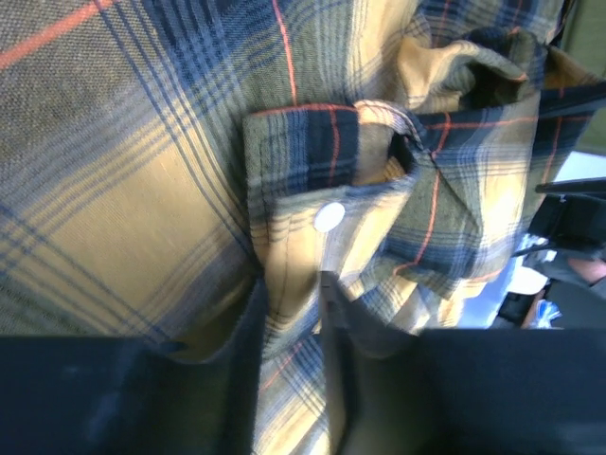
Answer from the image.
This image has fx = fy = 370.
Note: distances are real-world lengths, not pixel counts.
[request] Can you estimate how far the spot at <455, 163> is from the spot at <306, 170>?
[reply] 0.104 m
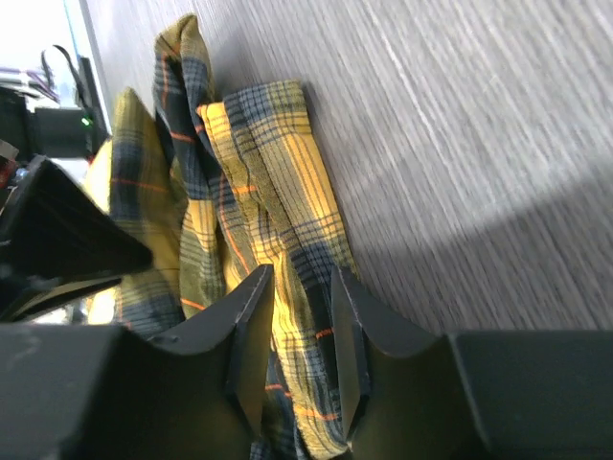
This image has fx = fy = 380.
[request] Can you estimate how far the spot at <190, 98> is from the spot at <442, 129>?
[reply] 0.109 m
